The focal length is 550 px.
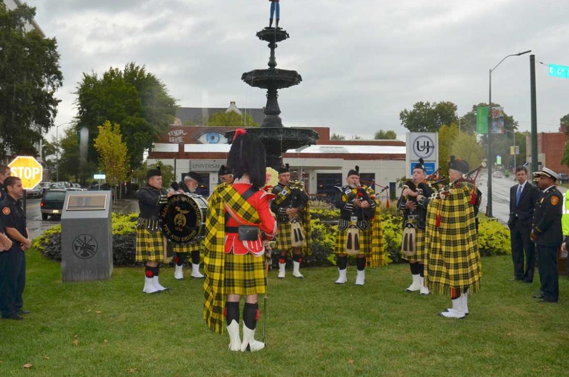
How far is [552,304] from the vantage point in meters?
8.64

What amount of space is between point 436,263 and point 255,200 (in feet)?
10.3

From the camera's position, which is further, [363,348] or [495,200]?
[495,200]

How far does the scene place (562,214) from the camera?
9.09 m

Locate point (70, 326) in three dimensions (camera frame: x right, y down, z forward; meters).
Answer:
(-2.76, 1.77, 7.08)

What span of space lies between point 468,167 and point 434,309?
216 centimetres

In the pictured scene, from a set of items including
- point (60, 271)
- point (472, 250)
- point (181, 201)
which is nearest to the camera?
point (472, 250)

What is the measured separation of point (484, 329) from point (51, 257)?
377 inches

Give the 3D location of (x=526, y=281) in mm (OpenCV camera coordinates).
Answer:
(4582, 1749, 10367)

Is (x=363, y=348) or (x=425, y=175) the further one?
(x=425, y=175)

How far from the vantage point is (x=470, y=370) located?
5.49 m

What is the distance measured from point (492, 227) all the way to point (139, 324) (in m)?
10.5

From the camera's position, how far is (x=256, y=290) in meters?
6.03

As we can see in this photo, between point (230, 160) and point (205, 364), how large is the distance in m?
2.17

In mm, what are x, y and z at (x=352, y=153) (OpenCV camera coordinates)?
(6356, -3322, 51292)

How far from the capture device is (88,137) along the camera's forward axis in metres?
53.4

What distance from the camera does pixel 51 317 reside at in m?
7.65

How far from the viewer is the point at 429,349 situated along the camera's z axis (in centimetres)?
613

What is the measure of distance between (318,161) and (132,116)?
1806 centimetres

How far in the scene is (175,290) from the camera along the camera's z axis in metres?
9.42

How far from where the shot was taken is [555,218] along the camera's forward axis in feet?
28.7

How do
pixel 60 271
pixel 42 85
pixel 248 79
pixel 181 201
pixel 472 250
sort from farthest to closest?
pixel 42 85, pixel 248 79, pixel 60 271, pixel 181 201, pixel 472 250

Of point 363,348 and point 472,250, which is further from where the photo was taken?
point 472,250
